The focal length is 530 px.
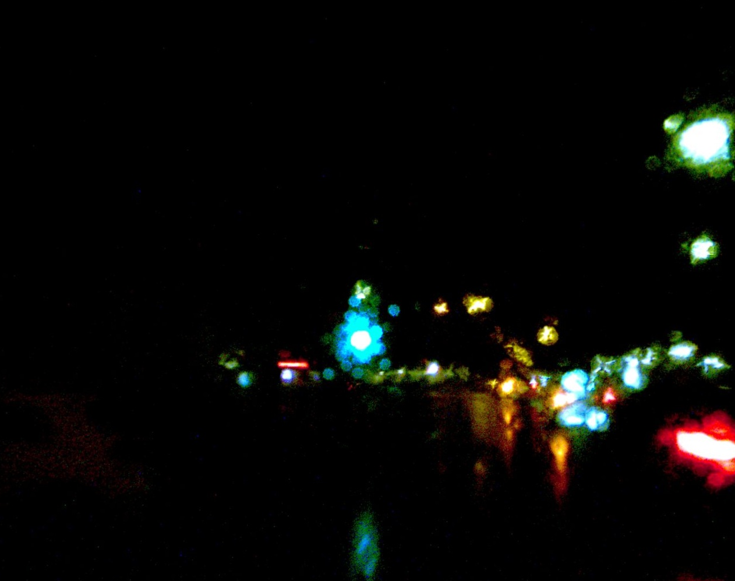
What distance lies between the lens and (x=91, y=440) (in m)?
4.27

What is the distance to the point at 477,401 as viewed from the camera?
27.8 meters

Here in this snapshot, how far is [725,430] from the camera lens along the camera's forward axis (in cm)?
428

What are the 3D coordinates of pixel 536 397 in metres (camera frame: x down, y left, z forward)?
(5.18, -8.42, 25.12)

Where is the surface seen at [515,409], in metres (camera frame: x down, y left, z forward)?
(5.78, -7.42, 25.16)

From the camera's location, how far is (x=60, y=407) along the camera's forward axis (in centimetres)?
449

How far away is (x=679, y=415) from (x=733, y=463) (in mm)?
1532

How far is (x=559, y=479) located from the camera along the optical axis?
7.69 meters

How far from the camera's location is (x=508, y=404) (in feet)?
82.8

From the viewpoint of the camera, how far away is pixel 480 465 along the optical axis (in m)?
9.06

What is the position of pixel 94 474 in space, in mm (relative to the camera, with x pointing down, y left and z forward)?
(1421, 2107, 4147)

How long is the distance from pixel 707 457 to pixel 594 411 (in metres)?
10.7

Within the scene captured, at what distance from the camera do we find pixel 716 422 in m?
4.40

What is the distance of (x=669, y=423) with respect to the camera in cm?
547

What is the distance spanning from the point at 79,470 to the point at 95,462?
0.14 metres
